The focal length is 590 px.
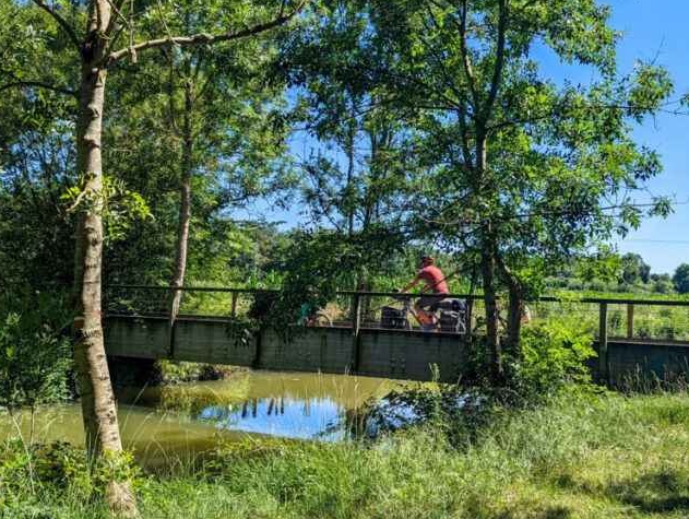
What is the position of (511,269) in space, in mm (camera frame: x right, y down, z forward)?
(2502, 139, 8623)

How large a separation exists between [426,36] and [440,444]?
664cm

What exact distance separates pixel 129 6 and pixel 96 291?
11.6ft

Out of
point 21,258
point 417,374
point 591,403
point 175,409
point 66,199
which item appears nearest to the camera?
point 66,199

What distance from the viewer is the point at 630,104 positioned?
27.3ft

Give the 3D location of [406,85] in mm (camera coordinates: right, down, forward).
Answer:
(985, -2723, 9005)

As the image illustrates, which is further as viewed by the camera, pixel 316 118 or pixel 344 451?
pixel 316 118

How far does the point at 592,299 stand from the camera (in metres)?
9.52

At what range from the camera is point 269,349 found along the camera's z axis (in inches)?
520

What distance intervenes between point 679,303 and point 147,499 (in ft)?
23.6

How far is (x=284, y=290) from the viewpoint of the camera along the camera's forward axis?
834 centimetres

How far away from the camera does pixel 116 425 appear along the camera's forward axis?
5324 mm

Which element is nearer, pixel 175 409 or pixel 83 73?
pixel 83 73

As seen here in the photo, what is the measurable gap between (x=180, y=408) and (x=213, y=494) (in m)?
10.8

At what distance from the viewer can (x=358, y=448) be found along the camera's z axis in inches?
237

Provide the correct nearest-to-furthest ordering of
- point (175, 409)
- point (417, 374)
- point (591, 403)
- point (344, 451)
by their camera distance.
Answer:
point (344, 451) → point (591, 403) → point (417, 374) → point (175, 409)

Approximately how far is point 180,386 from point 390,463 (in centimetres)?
1433

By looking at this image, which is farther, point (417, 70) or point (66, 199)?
point (417, 70)

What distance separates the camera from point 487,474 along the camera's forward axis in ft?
17.8

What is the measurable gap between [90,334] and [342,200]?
17.0ft

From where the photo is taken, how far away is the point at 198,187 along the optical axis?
19.7 m

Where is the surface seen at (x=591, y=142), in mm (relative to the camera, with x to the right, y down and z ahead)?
(3787, -1792, 8657)

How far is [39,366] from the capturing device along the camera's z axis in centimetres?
557
